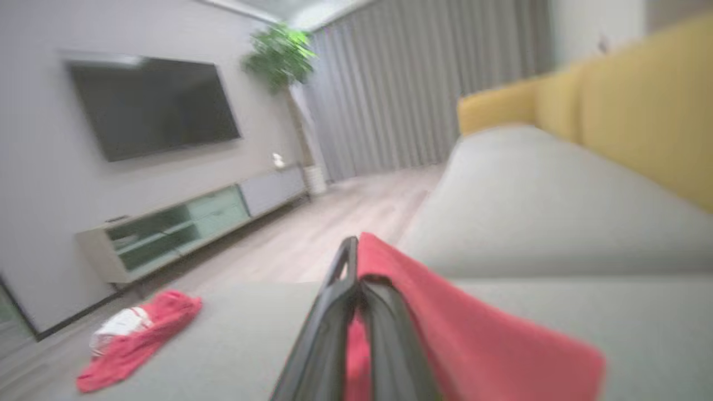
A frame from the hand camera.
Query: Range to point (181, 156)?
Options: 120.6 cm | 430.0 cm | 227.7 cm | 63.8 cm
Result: 227.7 cm
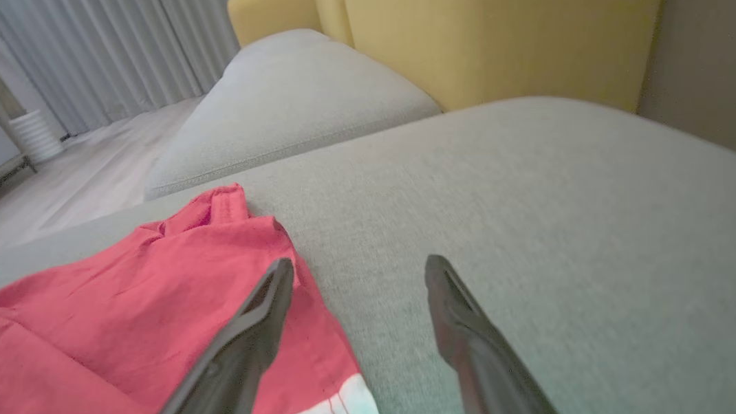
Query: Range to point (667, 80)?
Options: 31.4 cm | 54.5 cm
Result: 54.5 cm
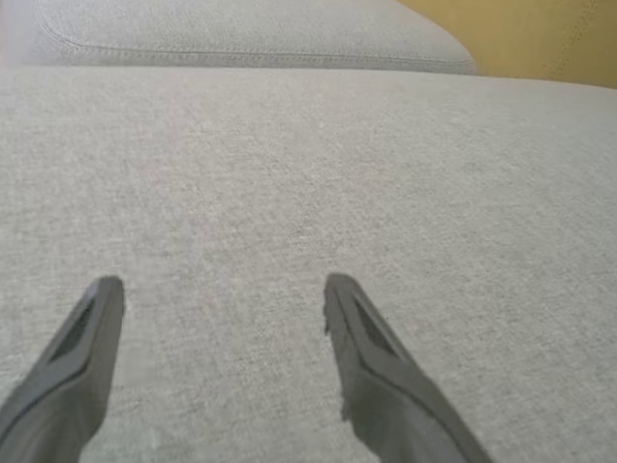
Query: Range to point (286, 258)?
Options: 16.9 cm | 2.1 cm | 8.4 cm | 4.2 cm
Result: 16.9 cm
